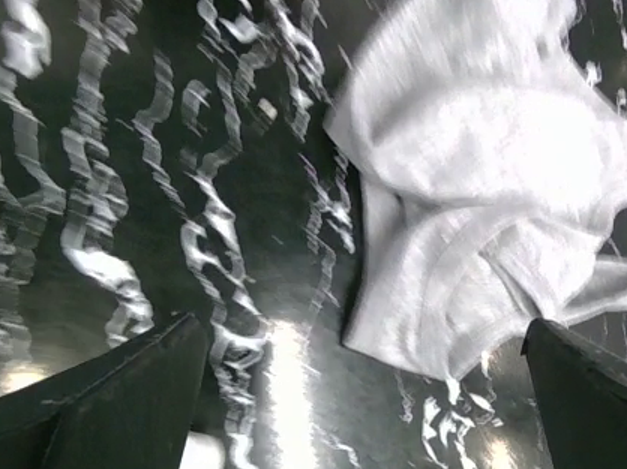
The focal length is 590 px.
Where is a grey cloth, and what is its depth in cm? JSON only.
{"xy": [498, 165], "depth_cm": 31.2}
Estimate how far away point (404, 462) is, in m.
0.327
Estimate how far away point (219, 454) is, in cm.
27.4
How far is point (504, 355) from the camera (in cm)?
35.9
